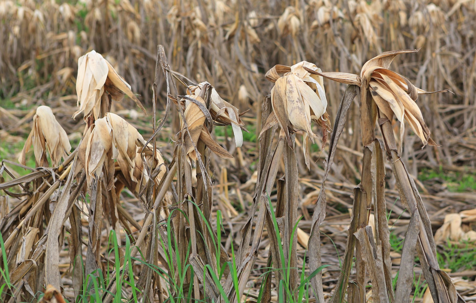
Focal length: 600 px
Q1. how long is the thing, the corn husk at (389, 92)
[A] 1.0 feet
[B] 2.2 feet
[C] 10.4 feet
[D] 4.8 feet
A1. [A] 1.0 feet

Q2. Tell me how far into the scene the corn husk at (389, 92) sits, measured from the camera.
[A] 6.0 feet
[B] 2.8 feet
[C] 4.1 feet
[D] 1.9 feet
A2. [C] 4.1 feet

